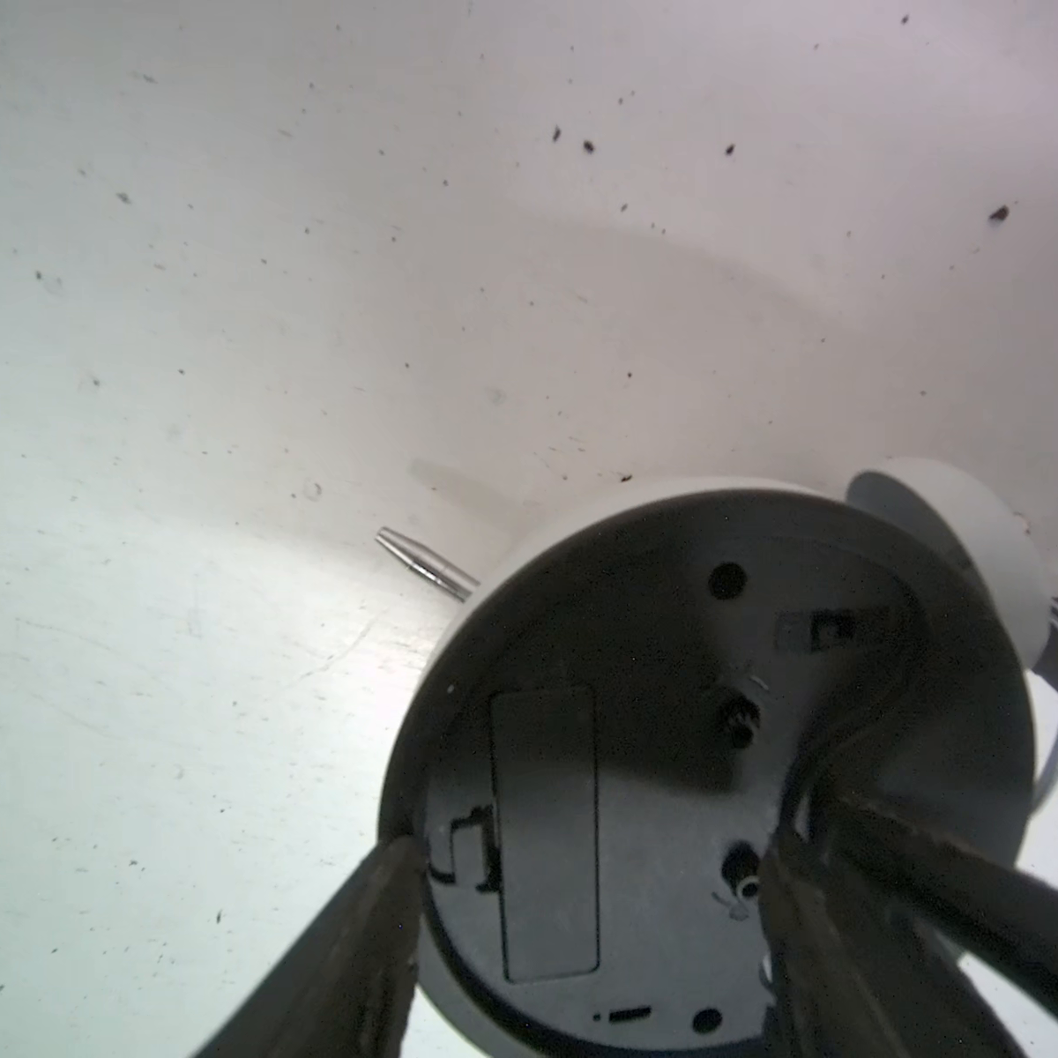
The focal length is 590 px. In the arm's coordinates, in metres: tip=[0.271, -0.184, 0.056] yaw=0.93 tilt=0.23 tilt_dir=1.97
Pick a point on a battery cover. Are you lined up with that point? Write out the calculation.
Battery cover: at (546, 825)
Where the gripper would land: (589, 840)
Gap right in the picture ≈ -0.007 m
Gap up in the picture ≈ 0.003 m
Picture right, in the arm's axes = (cos(yaw), sin(yaw)) = (cos(0.93), sin(0.93)) = (0.598, 0.802)
Picture up, in the arm's axes = (-sin(yaw), cos(yaw)) = (-0.802, 0.598)
Move = gap right * picture right + gap up * picture up = -0.007 * (0.598, 0.802) + 0.003 * (-0.802, 0.598) = (-0.007, -0.004) m
New position = tip + move = (0.271, -0.184) + (-0.007, -0.004) = (0.264, -0.188) m
Distance to move = sqrt((-0.007)^2 + (-0.004)^2) = 0.008 m
Lined up (within 0.02 m)? 0.008 < 0.02, so yes
